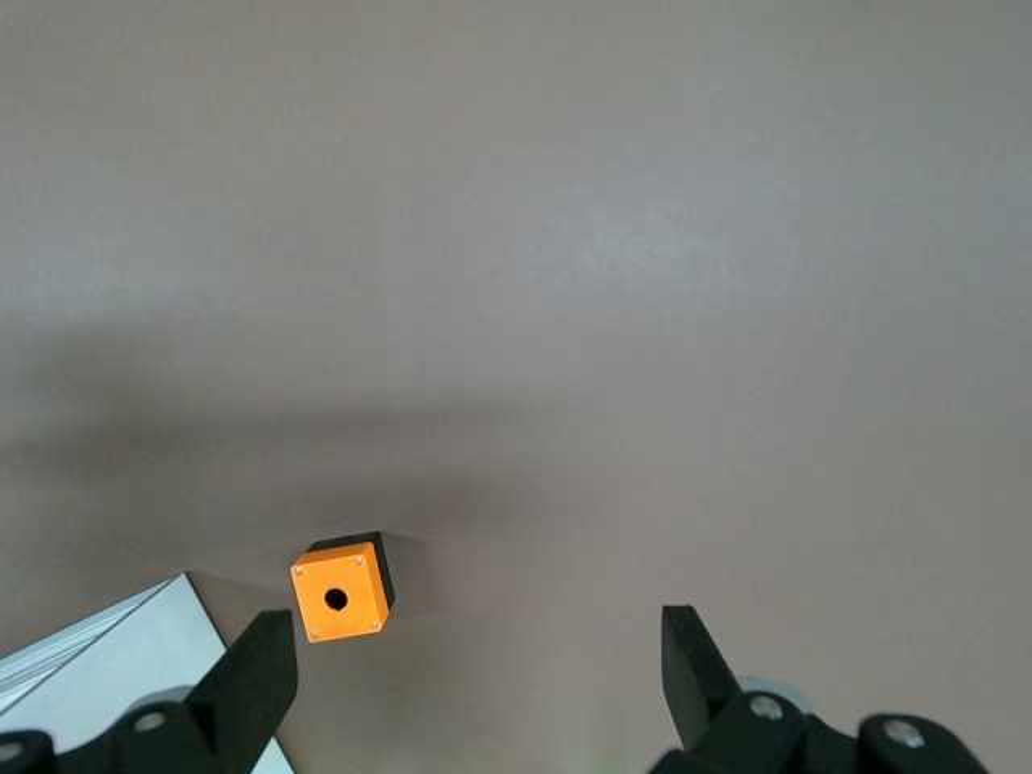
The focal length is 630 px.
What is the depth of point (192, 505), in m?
0.64
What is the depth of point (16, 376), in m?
0.62
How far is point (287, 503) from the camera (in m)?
0.64
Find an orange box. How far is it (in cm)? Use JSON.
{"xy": [342, 576], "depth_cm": 57.8}
